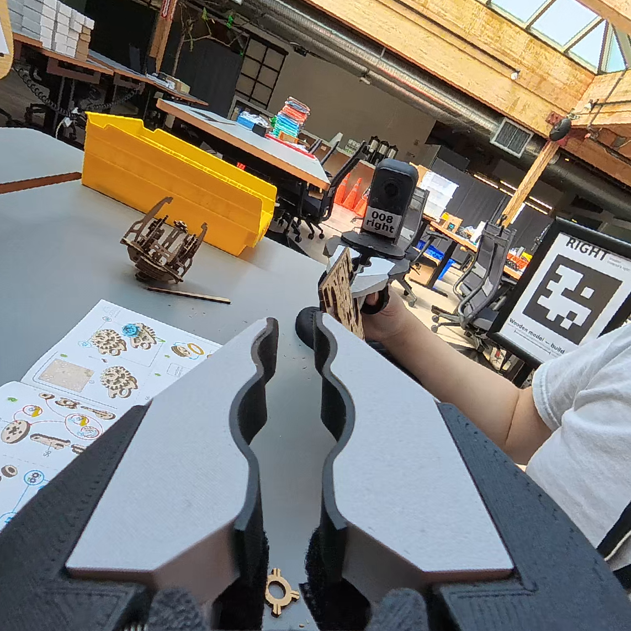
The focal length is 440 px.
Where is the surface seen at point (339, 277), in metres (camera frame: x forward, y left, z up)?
(0.355, -0.018, 0.028)

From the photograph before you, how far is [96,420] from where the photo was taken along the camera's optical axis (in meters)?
0.260

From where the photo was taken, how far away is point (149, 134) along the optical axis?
2.803 feet

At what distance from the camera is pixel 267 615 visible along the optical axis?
0.215 meters

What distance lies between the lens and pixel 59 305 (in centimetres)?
38.0

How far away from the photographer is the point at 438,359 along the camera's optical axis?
0.564 meters

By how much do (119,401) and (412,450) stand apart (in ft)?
0.880

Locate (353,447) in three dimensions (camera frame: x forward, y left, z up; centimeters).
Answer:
(8.3, -0.7, -2.6)

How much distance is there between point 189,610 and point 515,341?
1141 mm

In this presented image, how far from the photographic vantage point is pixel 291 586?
23.6 centimetres

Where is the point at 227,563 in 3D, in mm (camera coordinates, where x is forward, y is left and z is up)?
(67, 14, -40)

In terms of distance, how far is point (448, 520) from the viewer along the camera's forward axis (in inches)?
2.70

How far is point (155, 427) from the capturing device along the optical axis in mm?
86

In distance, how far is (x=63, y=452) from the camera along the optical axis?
22.7 cm
